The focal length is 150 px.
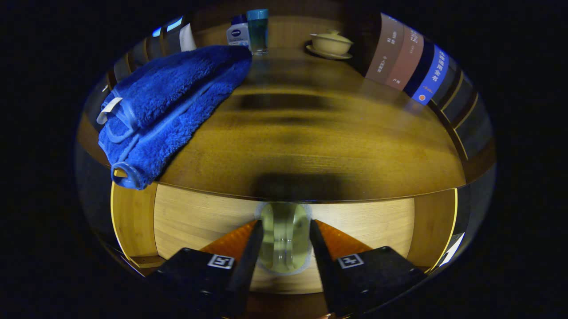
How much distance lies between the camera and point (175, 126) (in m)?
0.082

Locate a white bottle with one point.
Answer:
(237,34)

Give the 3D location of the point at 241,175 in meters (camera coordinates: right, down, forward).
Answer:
(-0.028, 0.007, 0.086)

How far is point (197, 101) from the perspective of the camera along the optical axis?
3.67 inches

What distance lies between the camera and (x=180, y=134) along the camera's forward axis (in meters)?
0.086

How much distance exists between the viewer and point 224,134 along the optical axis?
3.92 inches

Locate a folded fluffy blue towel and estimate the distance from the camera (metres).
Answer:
(173, 102), 0.073 metres

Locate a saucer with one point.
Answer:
(329, 56)

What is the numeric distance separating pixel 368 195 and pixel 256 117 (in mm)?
102

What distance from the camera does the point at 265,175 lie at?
8.7cm

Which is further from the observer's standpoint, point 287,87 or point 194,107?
point 287,87

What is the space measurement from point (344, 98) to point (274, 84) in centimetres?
7.2

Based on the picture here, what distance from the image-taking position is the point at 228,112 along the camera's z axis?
0.359ft

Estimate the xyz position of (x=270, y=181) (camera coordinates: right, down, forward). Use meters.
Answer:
(-0.010, 0.011, 0.085)

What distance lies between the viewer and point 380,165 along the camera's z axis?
8.9 cm

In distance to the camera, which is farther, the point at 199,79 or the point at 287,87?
the point at 287,87

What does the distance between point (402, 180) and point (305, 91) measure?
12.4cm

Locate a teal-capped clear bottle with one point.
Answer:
(258, 31)

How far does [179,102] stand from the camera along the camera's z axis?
0.262 ft

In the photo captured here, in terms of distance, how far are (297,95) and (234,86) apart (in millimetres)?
67

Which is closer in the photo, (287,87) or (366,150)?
(366,150)
